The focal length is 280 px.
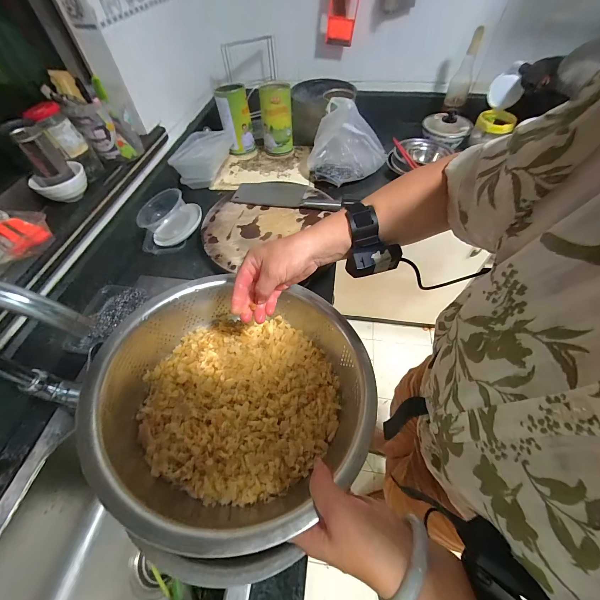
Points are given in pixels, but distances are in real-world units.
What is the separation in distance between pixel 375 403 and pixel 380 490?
0.967 meters

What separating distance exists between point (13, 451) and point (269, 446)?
0.504 m

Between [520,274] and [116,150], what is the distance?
820 millimetres

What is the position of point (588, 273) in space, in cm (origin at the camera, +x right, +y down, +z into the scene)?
(18.3, -1.7, 17.5)

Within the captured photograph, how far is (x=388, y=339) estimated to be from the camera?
1489mm

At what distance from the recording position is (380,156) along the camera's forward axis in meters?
0.941

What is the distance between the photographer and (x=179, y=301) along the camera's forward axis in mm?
403

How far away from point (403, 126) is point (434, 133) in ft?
1.008

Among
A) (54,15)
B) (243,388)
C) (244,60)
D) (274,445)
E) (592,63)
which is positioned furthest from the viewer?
(244,60)

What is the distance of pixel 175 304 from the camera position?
39.9 cm

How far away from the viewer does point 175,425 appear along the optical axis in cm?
34.0

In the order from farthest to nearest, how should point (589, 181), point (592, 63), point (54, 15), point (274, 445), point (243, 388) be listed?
1. point (592, 63)
2. point (54, 15)
3. point (243, 388)
4. point (274, 445)
5. point (589, 181)

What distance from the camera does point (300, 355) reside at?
429mm

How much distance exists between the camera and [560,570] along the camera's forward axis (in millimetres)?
182

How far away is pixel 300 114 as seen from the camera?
3.225ft

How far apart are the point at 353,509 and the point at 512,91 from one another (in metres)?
1.297

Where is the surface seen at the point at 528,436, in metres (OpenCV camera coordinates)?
(0.172, 0.103, 0.208)

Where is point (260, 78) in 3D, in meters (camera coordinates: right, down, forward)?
(-0.164, -0.905, 1.130)

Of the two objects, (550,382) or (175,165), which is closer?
(550,382)

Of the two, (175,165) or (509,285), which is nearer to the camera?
(509,285)

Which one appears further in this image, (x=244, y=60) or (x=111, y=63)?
(x=244, y=60)

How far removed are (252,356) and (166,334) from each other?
0.422ft

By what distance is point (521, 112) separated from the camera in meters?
0.935
